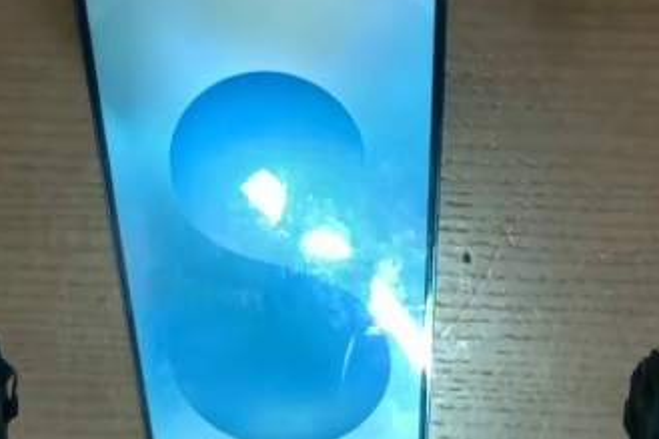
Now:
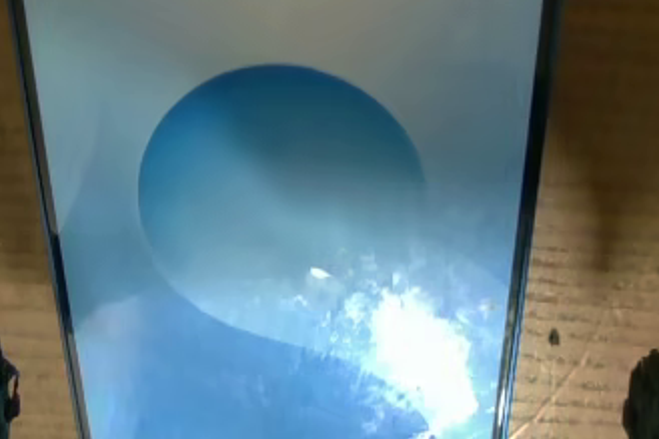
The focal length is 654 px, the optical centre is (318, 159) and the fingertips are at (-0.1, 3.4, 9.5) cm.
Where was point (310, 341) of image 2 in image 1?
[291, 262]
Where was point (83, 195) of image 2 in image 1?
[131, 162]
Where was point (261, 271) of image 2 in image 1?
[255, 213]
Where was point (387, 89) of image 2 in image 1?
[337, 86]
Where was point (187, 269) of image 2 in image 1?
[203, 212]
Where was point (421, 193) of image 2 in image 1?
[362, 156]
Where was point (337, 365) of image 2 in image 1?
[311, 279]
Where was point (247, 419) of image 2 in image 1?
[249, 321]
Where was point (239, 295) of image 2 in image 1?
[240, 230]
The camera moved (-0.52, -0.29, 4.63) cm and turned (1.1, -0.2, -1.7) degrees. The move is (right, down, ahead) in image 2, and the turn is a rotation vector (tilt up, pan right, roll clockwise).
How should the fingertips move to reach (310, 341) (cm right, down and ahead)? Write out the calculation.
In image 1: (291, 262)
Lens distortion: small
Without the rotation = (291, 262) rotated by (-1.1, 0.2, 1.7) degrees = (290, 274)
Shift in y = 274 − 341 = -67 px
Pixels from centre = 274 − 159 = 115 px
Depth = (focal length × move down − pixels from centre × move ahead) ÷ shift = (654 × (-0.29) − 115 × 4.63) ÷ (-67) = (-189.66 − 532.45) ÷ (-67) = -722.11 ÷ (-67) = 10.8 cm
Right of the camera = (x − centre x) × depth ÷ focal length = (310 − 318) × 10.8 ÷ 654 = -0.1 cm
Down from the camera = (y − centre y) × depth ÷ focal length = (341 − 159) × 10.8 ÷ 654 = 3.0 cm
Offset = (right, down, depth) − fingertips = (-0.1, 3.0, 10.8) − (-0.1, 3.4, 9.5) = (0.0, -0.4, 1.3) cm
If I closed now, would that point be between the fingertips? maybe
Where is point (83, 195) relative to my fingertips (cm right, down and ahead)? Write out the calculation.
In image 1: (131, 162)
Lens distortion: small
Without the rotation = (131, 162) rotated by (-1.1, 0.2, 1.7) degrees = (133, 169)
Shift in x = 133 − 83 = 50 px
Pixels from centre = 133 − 318 = -185 px
Depth = (focal length × move right − pixels from centre × move ahead) ÷ shift = (654 × (-0.52) − (-185) × 4.63) ÷ 50 = (-340.08 − (-856.55)) ÷ 50 = 516.47 ÷ 50 = 10.3 cm
Right of the camera = (x − centre x) × depth ÷ focal length = (83 − 318) × 10.3 ÷ 654 = -3.7 cm
Down from the camera = (y − centre y) × depth ÷ focal length = (195 − 159) × 10.3 ÷ 654 = 0.6 cm
Offset = (right, down, depth) − fingertips = (-3.7, 0.6, 10.3) − (-0.1, 3.4, 9.5) = (-3.6, -2.8, 0.8) cm
If I closed now, would that point be between the fingertips? no
